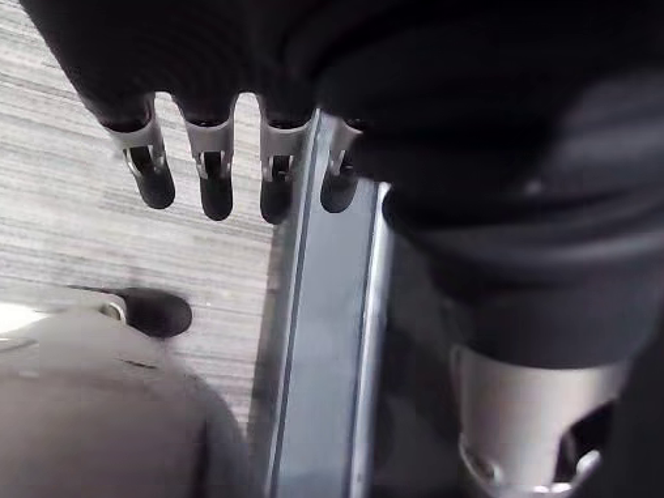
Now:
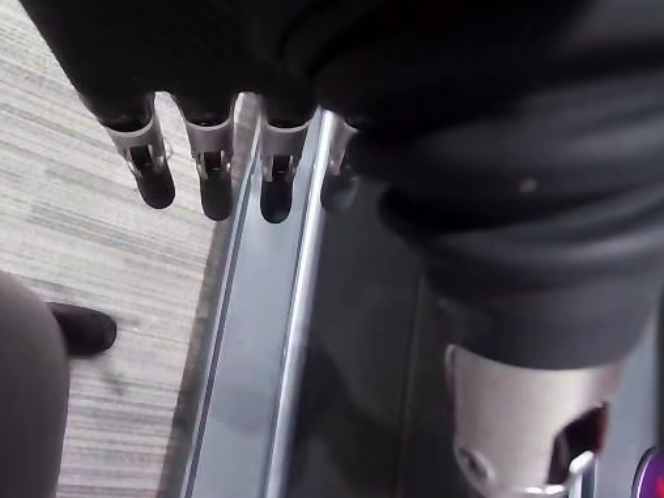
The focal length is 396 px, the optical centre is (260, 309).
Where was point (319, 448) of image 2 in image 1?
[404, 416]
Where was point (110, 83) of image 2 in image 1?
on the gripper
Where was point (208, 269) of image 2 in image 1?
[275, 239]
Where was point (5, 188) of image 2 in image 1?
[77, 177]
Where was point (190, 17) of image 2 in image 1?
on the gripper
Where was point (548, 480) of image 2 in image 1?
on the gripper
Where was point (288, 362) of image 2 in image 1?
[367, 330]
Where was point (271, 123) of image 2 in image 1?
on the gripper
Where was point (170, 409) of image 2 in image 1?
[248, 380]
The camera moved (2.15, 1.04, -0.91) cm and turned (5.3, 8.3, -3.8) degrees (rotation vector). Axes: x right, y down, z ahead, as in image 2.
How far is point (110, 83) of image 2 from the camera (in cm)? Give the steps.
Same point in image 1: it moves with the camera, so can't triangulate
Depth ≈ 8.6 cm
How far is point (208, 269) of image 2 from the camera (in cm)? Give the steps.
Same point in image 1: (275, 239)
Lens distortion: small
Corrected for the turn = (275, 239) rotated by (-5.3, -8.3, 3.8) degrees = (221, 275)
Parallax in x = 221 - 208 = 13 px
Pixels from centre = 221 - 260 = -39 px
Depth = (focal length × move right - pixels from centre × move ahead) / parallax = (396 × 2.15 - (-39) × (-0.91)) / 13 = (851.4 - 35.49) / 13 = 815.91 / 13 = 62.8 cm
